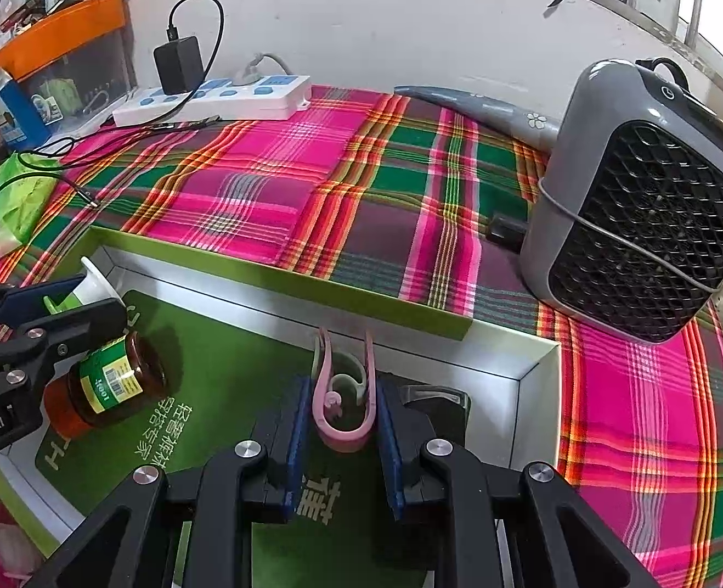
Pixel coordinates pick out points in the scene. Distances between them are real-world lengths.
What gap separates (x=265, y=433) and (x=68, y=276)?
151 millimetres

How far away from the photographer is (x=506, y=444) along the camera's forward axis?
0.120 metres

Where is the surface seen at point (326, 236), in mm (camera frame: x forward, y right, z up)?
(187, -19, 32)

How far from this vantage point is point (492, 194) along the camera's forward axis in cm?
22.3

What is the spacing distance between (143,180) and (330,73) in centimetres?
33.9

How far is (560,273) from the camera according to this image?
0.448 feet

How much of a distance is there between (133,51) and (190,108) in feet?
1.182

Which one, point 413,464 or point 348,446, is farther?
point 348,446

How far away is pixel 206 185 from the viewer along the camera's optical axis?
0.212 m

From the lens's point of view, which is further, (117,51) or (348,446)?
(117,51)

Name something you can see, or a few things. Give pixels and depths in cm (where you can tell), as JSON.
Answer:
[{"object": "brown jar", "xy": [113, 381], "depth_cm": 9.9}, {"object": "green box", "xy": [537, 370], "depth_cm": 12.1}, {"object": "pink clip", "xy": [344, 397], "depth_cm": 11.8}, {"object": "grey heater", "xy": [642, 205]}]

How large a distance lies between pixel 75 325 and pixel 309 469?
10.9 cm

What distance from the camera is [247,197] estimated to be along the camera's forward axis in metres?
0.202

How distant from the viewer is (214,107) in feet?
0.917

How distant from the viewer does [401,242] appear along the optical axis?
185 mm

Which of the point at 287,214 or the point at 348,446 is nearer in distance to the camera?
the point at 348,446

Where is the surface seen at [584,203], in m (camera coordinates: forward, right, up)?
(0.111, 0.090, 0.036)

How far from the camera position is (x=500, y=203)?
21.7 centimetres
